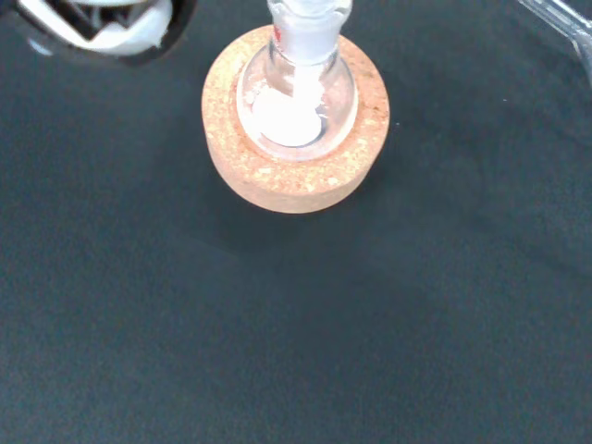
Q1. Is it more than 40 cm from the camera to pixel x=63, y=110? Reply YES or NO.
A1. NO

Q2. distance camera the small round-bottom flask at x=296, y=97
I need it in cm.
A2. 21.7 cm

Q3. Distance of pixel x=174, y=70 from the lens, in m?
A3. 0.265 m

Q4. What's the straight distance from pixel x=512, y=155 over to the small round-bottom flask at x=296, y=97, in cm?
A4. 11.6 cm

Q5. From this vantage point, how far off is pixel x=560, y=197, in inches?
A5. 10.5 in

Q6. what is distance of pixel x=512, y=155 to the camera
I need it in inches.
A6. 10.6 in

